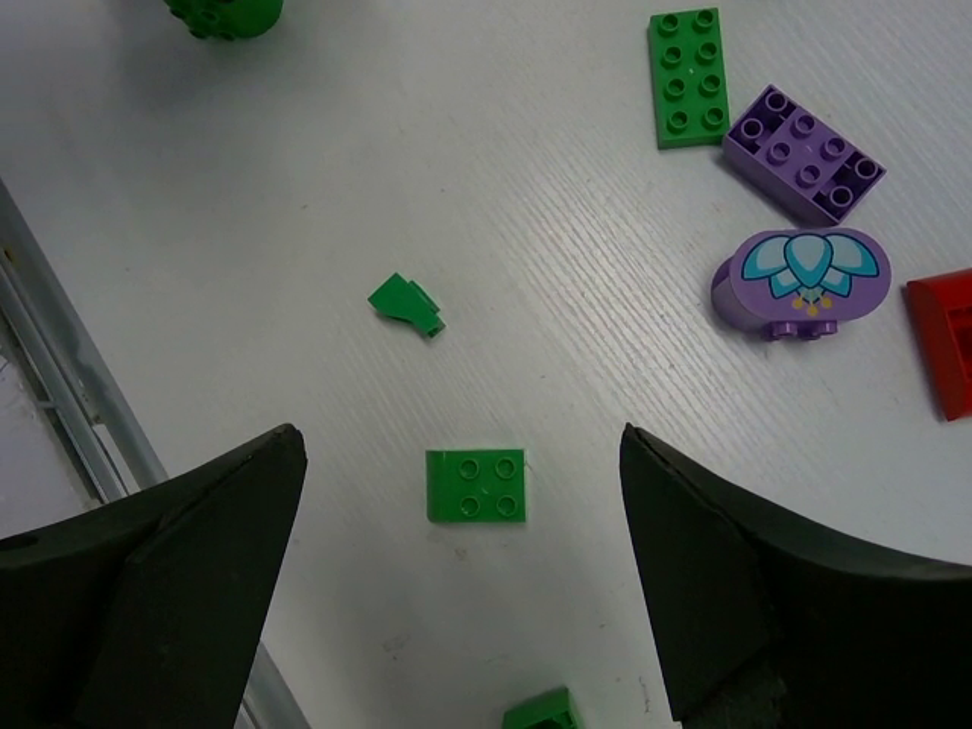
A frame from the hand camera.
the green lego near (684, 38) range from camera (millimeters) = 279
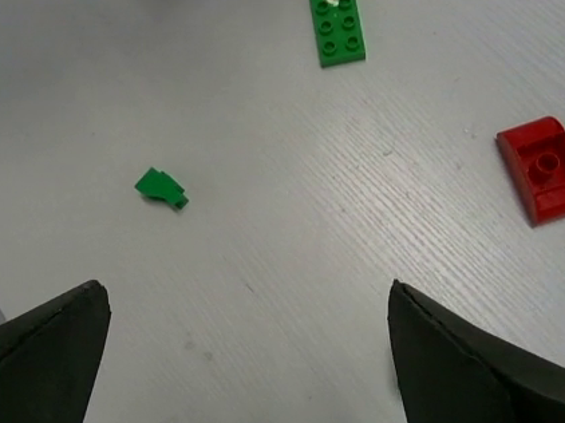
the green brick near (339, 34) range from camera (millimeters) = 365
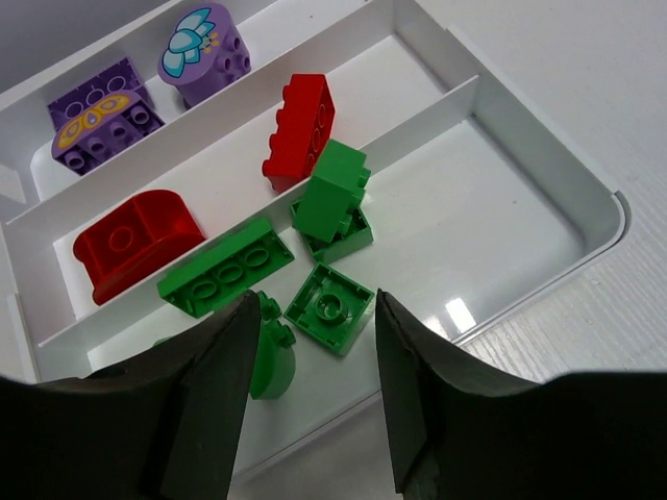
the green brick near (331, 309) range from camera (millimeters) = 197
